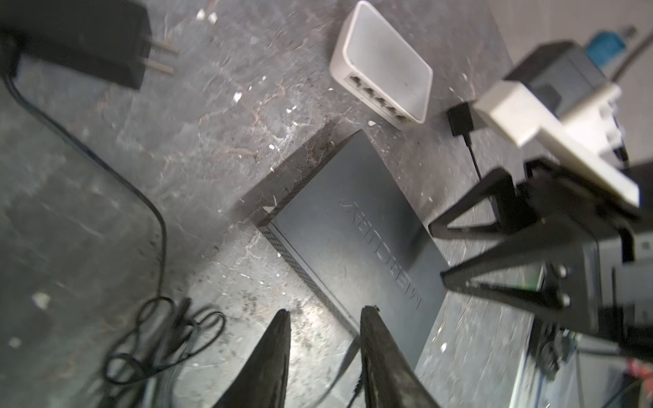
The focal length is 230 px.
Question: In the picture, is moving to the black power adapter from the centre a move towards or away from the left edge?
Answer: towards

Question: If the image gets a direction arrow showing which way the gripper must move to reach the black power adapter, does it point right or left?
Answer: left

